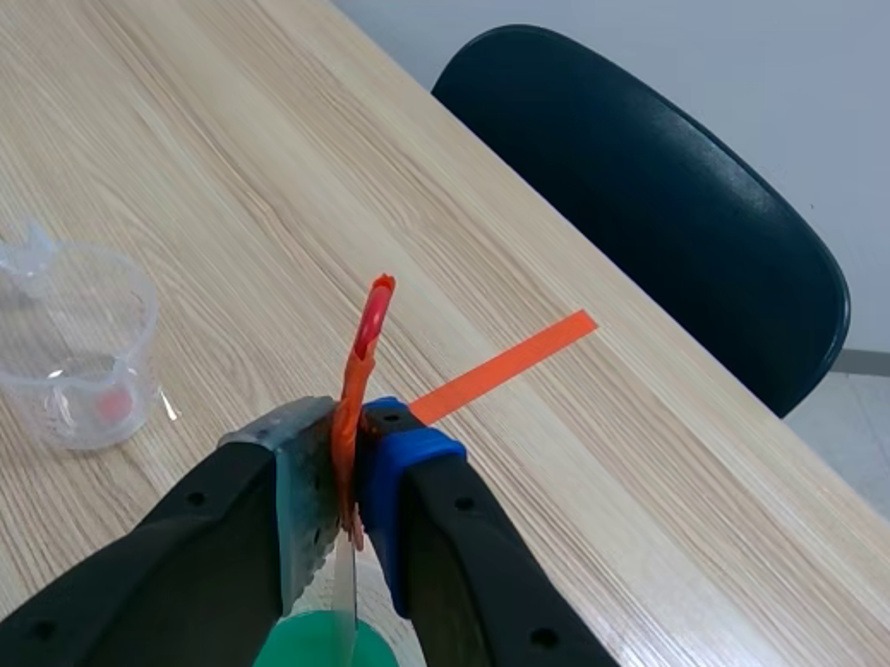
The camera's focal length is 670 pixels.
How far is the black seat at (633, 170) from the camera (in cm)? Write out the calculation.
Real span ≈ 41.1 cm
Edges: (486, 33), (835, 358)
Apparent span = √((835 − 486)² + (358 − 33)²) = 477 px
Distance from the camera = focal length × real span ÷ apparent span = 670 × 41.1 ÷ 477 = 57.7 cm
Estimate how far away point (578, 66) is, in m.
0.58
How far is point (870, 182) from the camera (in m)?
1.13
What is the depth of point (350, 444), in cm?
12.2
